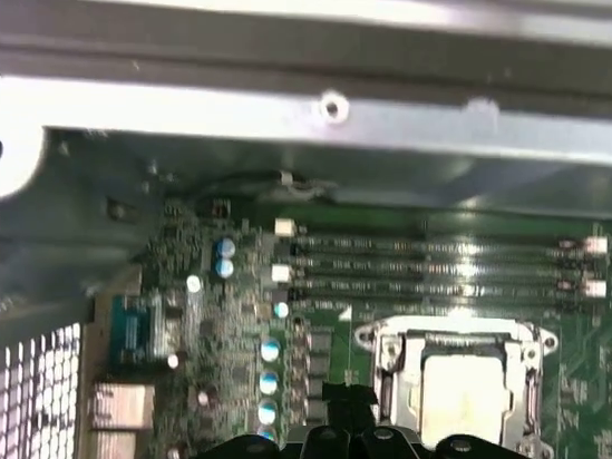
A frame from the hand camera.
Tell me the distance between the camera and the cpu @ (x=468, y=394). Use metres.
0.208 metres
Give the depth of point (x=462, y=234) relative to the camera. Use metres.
0.218 metres
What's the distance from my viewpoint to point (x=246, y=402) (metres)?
0.211 metres
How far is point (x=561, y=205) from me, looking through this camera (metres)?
0.195 metres
